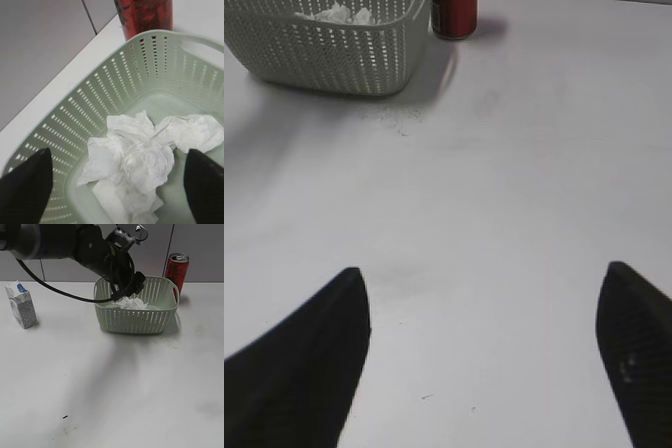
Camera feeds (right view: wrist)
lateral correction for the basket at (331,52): Left.
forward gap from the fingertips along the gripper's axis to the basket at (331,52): 0.334 meters.
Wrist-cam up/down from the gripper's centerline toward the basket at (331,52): Up.
